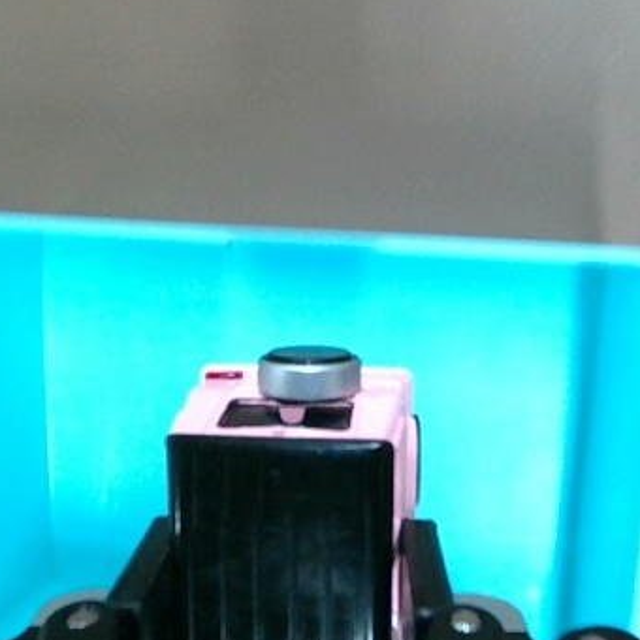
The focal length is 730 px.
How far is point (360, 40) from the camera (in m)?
0.342
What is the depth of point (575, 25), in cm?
32.7
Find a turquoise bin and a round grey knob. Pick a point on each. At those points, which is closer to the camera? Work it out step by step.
Turquoise bin: pixel (53, 337), depth ≈ 38.9 cm
Round grey knob: pixel (296, 371), depth ≈ 14.4 cm
Comparison: 14.4 < 38.9
Closer: round grey knob
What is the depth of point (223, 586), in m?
0.129
